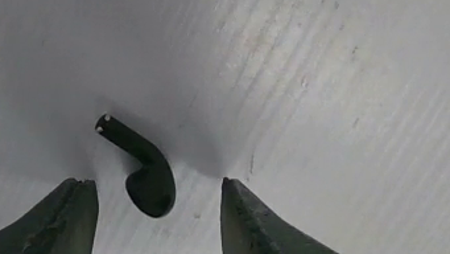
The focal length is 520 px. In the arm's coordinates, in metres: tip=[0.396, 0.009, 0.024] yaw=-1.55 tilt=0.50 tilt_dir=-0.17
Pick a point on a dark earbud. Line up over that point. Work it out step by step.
Dark earbud: pixel (149, 187)
Where the gripper would land: (155, 188)
Gap right in the picture ≈ -0.002 m
Gap up in the picture ≈ 0.001 m
Picture right, in the arm's axes = (cos(yaw), sin(yaw)) = (cos(-1.55), sin(-1.55)) = (0.021, -1.000)
Picture up, in the arm's axes = (-sin(yaw), cos(yaw)) = (1.000, 0.021)
Move = gap right · picture right + gap up · picture up = -0.002 · (0.021, -1.000) + 0.001 · (1.000, 0.021) = (0.001, 0.002) m
Target = tip + move = (0.396, 0.009) + (0.001, 0.002) = (0.397, 0.011) m
Length of the move = √(0.001² + 0.002²) = 0.002 m
Lined up before the move (within 0.02 m)? 0.002 < 0.02, so yes
